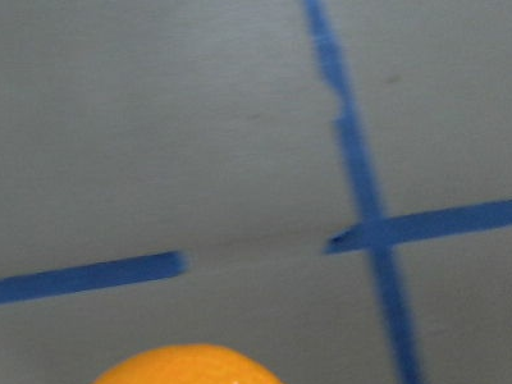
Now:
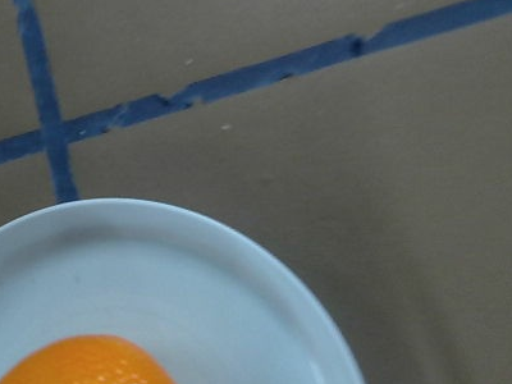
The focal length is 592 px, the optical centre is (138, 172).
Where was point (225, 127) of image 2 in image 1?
out of view
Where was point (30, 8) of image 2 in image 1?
out of view
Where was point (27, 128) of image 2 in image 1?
out of view
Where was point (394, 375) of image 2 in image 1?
out of view
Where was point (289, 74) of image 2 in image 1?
out of view
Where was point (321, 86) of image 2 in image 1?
out of view
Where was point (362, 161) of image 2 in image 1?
out of view
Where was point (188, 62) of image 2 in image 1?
out of view
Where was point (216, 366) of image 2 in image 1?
out of view
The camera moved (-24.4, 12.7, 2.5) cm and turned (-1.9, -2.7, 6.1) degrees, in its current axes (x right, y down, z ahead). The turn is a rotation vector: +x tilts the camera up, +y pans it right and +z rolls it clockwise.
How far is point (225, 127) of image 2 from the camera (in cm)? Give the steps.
In image 1: out of view, so can't triangulate
Estimated depth ≈ 23.9 cm
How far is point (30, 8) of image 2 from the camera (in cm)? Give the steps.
In image 1: out of view, so can't triangulate
Estimated depth ≈ 26.3 cm
